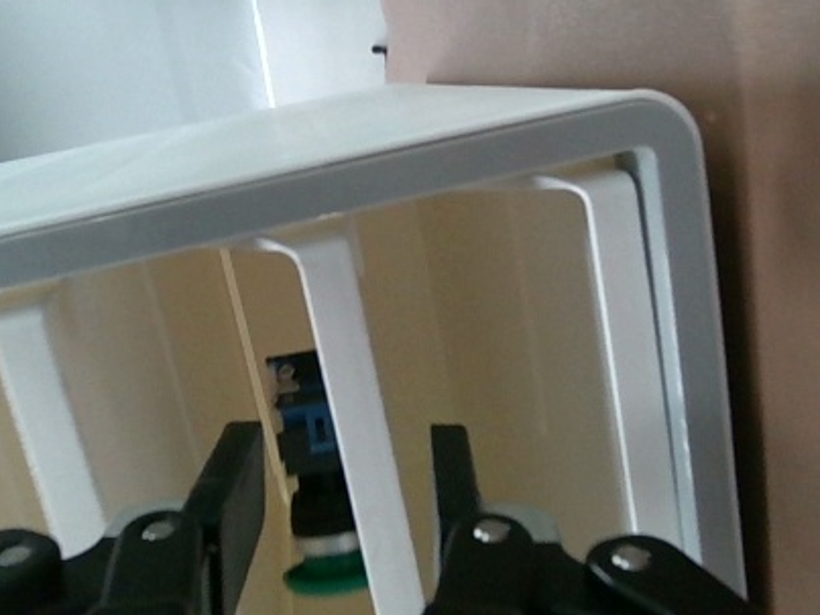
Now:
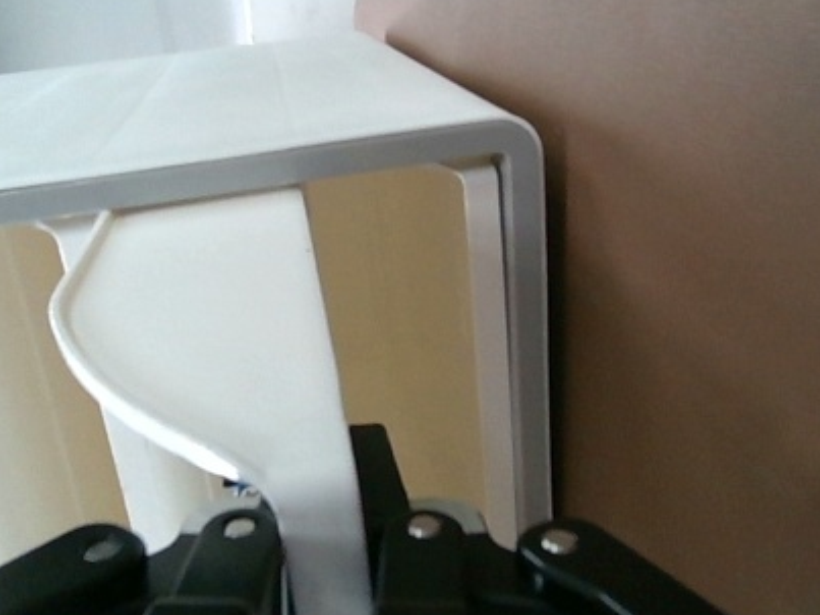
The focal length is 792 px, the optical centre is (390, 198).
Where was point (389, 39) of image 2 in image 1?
[434, 80]
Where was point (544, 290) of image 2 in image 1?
[715, 349]
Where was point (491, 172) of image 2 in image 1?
[623, 178]
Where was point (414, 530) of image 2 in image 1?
on the gripper
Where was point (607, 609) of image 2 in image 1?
on the gripper
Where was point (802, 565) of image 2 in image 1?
out of view
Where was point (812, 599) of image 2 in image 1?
out of view
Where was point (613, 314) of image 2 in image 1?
out of view
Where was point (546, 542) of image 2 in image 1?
on the gripper
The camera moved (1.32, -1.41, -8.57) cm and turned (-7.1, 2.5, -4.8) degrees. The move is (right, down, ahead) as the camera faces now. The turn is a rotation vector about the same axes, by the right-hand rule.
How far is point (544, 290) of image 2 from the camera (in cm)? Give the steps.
Match in image 1: (715, 349)
Lens distortion: small
Without the rotation = (715, 349) rotated by (7.1, -2.5, 4.8) degrees = (661, 272)
Parallax in x = 661 − 544 = 117 px
Pixels from centre = 661 − 390 = 271 px
Depth = (focal length × move right − pixels from centre × move ahead) ÷ parallax = (792 × 1.32 − 271 × (-8.57)) ÷ 117 = (1045.44 − (-2322.47)) ÷ 117 = 3367.91 ÷ 117 = 28.8 cm
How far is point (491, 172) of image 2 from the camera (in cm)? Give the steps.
Match in image 1: (623, 178)
Lens distortion: small
Without the rotation = (623, 178) rotated by (7.1, -2.5, 4.8) degrees = (593, 98)
Parallax in x = 593 − 491 = 102 px
Pixels from centre = 593 − 390 = 203 px
Depth = (focal length × move right − pixels from centre × move ahead) ÷ parallax = (792 × 1.32 − 203 × (-8.57)) ÷ 102 = (1045.44 − (-1739.71)) ÷ 102 = 2785.15 ÷ 102 = 27.3 cm
